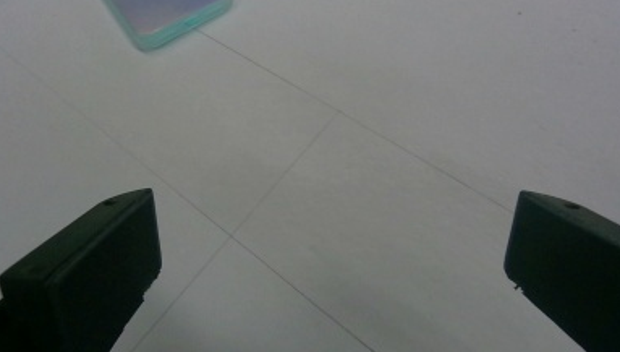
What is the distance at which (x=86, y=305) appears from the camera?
6.1 centimetres

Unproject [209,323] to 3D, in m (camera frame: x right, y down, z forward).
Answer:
(-0.047, 0.069, 0.160)

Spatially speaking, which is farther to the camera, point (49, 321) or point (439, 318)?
point (439, 318)

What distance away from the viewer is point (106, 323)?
66 millimetres

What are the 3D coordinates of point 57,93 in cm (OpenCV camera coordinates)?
(-16.5, -5.4, 22.3)

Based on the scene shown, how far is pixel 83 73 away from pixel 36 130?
47 millimetres

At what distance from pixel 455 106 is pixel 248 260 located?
0.142m

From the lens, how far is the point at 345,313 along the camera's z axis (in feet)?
0.523

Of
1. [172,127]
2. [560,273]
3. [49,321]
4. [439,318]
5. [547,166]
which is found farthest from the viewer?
[172,127]

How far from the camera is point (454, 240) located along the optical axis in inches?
6.71

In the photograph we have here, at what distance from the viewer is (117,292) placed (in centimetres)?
7.0

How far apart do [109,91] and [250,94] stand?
3.65 inches

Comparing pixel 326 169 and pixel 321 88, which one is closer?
pixel 326 169

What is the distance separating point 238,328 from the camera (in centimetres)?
15.9

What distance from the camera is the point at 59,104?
0.719 feet

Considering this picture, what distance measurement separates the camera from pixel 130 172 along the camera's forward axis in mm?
196

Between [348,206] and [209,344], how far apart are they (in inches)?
3.64

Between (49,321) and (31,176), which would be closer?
(49,321)

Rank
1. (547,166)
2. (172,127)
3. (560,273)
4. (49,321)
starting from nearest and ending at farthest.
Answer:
(49,321) → (560,273) → (547,166) → (172,127)

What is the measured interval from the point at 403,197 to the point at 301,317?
0.078 metres

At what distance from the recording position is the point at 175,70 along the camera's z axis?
0.740ft

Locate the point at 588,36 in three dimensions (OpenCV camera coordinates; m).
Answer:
(0.168, -0.084, 0.218)

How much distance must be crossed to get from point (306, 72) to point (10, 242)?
0.627 ft
